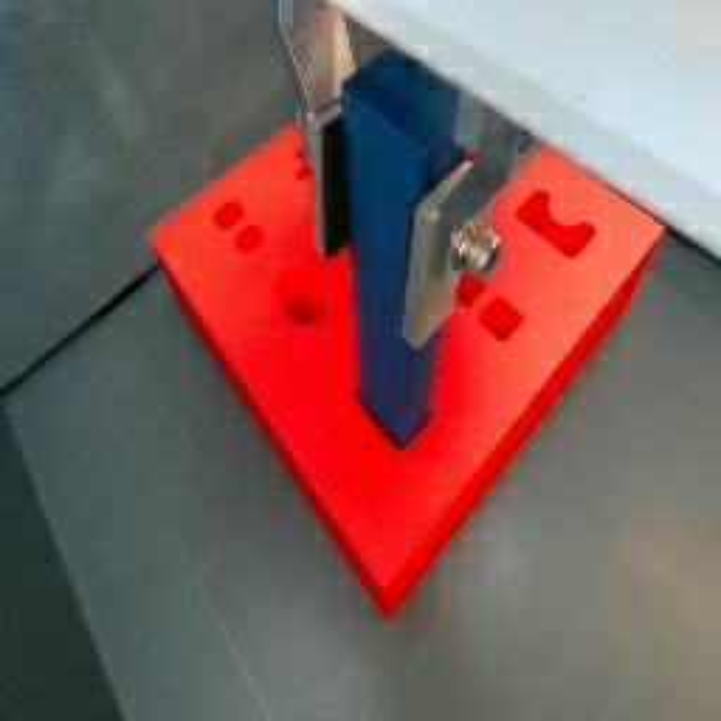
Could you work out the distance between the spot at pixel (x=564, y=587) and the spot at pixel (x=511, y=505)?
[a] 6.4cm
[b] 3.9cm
b
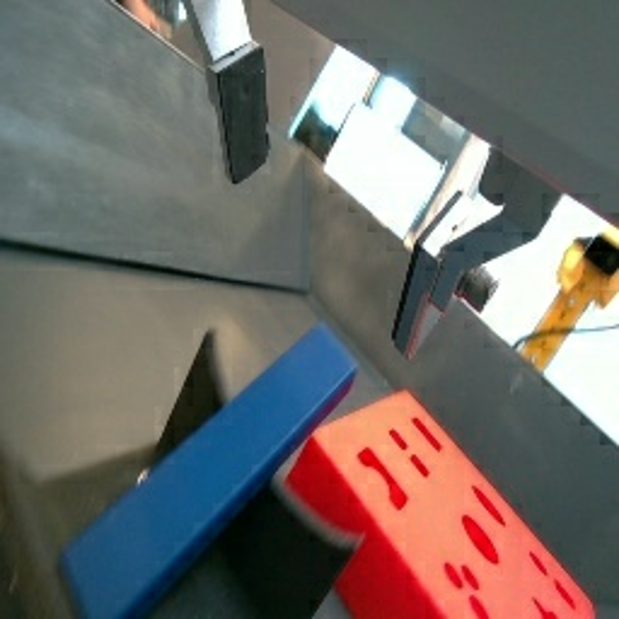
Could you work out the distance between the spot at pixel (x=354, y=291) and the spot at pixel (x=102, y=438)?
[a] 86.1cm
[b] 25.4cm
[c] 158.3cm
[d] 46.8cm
d
